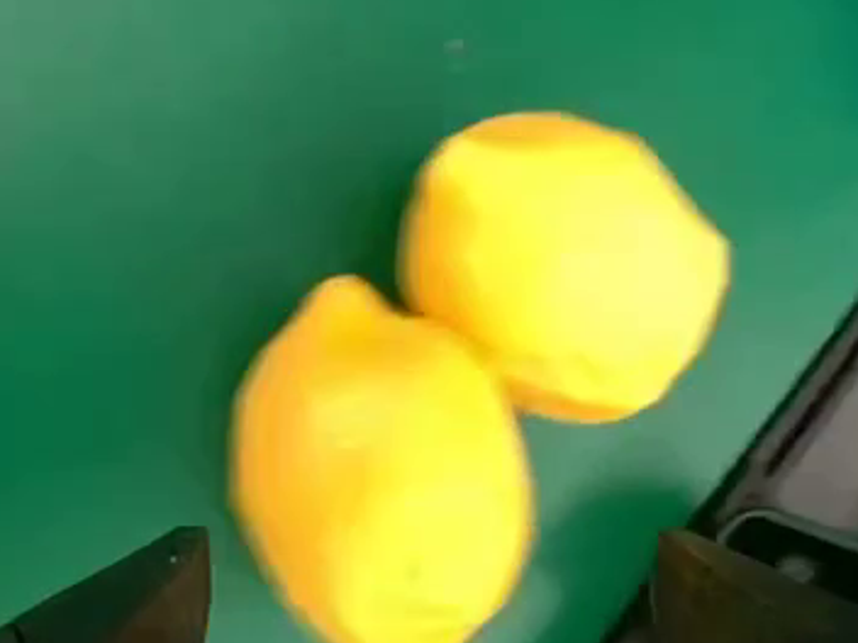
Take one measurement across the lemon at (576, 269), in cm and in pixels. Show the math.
True size ≈ 6.1 cm
Edge pixels: (442, 147), (683, 367)
Apparent size = √((683 - 442)² + (367 - 147)²) = 326 px
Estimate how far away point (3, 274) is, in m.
0.153
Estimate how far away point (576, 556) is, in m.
0.217
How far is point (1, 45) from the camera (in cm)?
14.6
